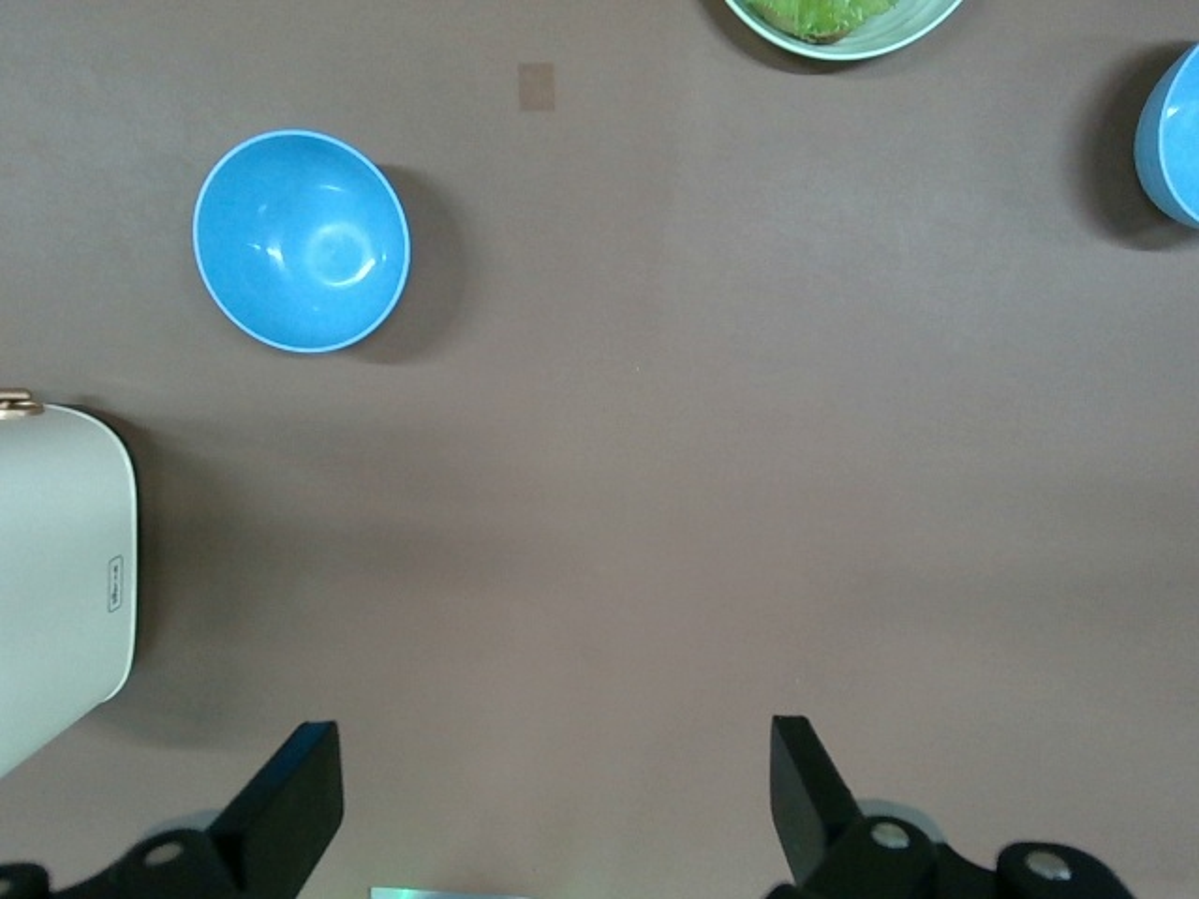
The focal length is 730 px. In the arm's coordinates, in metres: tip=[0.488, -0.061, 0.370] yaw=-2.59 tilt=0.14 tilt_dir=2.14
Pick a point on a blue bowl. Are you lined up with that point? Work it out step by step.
Blue bowl: at (302, 242)
Spot straight below the gripper: (589, 428)
Offset right in the image: about -0.191 m
Offset up in the image: about 0.135 m
Image right, in the arm's axes = (cos(yaw), sin(yaw)) = (cos(-2.59), sin(-2.59)) = (-0.852, -0.524)
Image up, in the arm's axes = (-sin(yaw), cos(yaw)) = (0.524, -0.852)
Move = offset right * image right + offset up * image up = -0.191 * (-0.852, -0.524) + 0.135 * (0.524, -0.852) = (0.233, -0.015) m
New position = tip + move = (0.488, -0.061) + (0.233, -0.015) = (0.721, -0.076) m
Length of the move = sqrt(0.233^2 + (-0.015)^2) = 0.233 m
Lined up (within 0.02 m)? 0.233 >= 0.02, so no
